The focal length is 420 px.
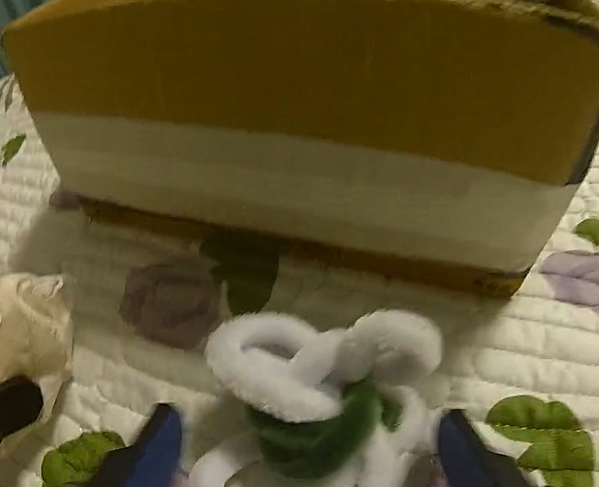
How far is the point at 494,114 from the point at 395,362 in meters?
0.07

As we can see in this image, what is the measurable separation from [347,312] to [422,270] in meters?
0.03

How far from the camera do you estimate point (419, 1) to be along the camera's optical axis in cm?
8.1

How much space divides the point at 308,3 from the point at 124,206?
0.415 ft

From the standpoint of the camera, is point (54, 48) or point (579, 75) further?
point (54, 48)

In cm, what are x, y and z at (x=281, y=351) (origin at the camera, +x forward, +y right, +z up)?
(11.0, -0.5, -2.9)

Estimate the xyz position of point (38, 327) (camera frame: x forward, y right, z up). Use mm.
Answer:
(119, -89, -25)

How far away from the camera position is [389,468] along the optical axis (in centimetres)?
9.5

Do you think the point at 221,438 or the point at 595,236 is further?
the point at 595,236

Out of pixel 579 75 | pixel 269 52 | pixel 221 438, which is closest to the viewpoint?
pixel 579 75

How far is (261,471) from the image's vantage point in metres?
0.11

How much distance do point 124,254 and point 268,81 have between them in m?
0.12

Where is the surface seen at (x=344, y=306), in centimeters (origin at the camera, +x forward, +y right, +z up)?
(15.3, 1.7, -2.3)

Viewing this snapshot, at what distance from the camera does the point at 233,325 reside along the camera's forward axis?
0.380 feet

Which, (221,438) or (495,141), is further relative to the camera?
(221,438)

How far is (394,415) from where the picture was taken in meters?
0.10

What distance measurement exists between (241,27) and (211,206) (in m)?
0.07

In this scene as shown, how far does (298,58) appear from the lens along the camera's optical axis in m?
0.10

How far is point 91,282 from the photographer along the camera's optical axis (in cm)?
17.9

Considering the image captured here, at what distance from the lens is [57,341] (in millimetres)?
125

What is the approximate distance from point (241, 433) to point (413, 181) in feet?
0.31

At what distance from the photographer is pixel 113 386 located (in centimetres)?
14.3

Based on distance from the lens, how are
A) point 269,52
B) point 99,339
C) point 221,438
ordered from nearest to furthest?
point 269,52
point 221,438
point 99,339
